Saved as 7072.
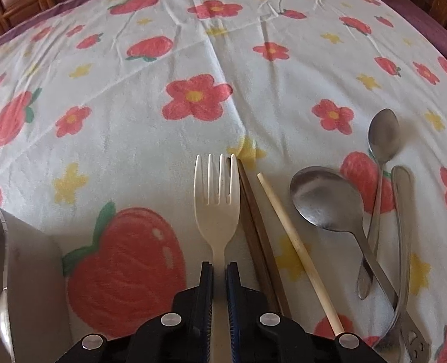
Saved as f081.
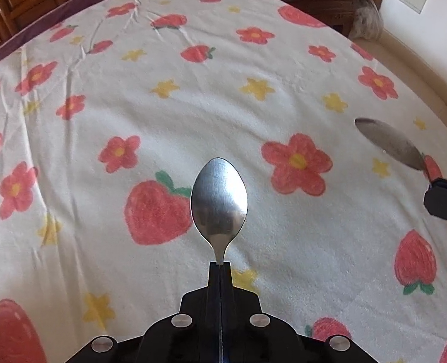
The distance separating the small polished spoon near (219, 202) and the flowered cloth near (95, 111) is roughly sixteen centimetres.
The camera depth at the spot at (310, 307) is fourteen centimetres.
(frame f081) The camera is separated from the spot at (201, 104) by twenty-one centimetres.
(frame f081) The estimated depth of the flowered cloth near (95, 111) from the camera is twenty-one centimetres.
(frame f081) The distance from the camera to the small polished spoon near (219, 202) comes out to thirteen centimetres.
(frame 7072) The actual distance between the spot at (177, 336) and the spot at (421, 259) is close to sixteen centimetres.
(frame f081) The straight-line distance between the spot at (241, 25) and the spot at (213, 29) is four centimetres.
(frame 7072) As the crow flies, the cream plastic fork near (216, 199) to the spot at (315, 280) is seven centimetres.
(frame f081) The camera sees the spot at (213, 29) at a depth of twenty-eight centimetres.
